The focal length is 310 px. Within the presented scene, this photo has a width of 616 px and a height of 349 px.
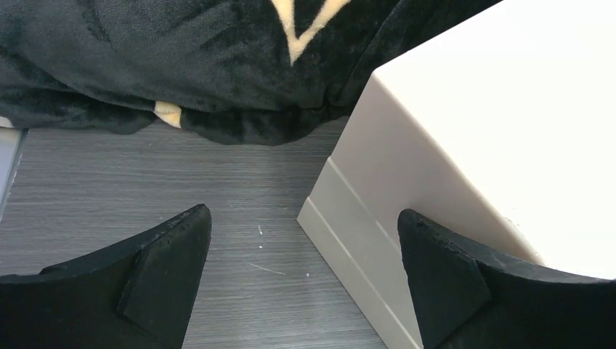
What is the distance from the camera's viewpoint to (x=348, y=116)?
0.398 metres

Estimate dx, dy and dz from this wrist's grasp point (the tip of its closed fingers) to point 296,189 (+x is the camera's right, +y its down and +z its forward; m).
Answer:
(-0.010, -0.004, 0.202)

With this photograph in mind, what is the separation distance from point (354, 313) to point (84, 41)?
0.334 m

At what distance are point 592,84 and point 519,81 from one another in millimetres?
38

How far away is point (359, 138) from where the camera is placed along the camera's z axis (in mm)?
154

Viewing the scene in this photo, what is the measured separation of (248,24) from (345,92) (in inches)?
4.59

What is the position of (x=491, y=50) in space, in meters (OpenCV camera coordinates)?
(0.080, -0.055, 0.136)

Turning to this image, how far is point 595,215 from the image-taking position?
0.114 m

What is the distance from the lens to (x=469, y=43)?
13.5cm

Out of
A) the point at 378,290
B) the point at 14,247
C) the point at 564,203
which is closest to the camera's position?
the point at 564,203

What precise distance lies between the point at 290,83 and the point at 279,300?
0.210 meters

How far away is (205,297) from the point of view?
11.71 inches

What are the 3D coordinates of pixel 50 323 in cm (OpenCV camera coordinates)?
(-4.8, 2.7, 5.8)

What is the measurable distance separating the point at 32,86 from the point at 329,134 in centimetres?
29.4

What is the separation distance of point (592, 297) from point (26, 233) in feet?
1.294

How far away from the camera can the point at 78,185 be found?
31.4cm

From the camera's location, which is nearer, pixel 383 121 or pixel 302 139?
pixel 383 121

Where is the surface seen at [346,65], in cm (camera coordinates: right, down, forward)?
(3.6, -10.2, 28.9)

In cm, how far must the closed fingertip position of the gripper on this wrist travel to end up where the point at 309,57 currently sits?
17.5

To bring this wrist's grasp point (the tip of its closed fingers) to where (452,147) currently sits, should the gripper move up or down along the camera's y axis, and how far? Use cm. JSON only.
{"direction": "up", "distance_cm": 2.8}

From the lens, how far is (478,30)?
0.139 metres

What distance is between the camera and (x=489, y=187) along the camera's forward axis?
0.110 m

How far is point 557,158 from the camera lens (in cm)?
12.1

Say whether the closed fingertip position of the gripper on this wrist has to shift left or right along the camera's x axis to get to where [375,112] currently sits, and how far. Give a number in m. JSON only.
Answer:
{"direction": "right", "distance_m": 0.031}

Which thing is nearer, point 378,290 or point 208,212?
point 208,212

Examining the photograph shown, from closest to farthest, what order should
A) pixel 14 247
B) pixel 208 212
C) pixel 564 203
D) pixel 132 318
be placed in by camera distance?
pixel 132 318 < pixel 564 203 < pixel 208 212 < pixel 14 247
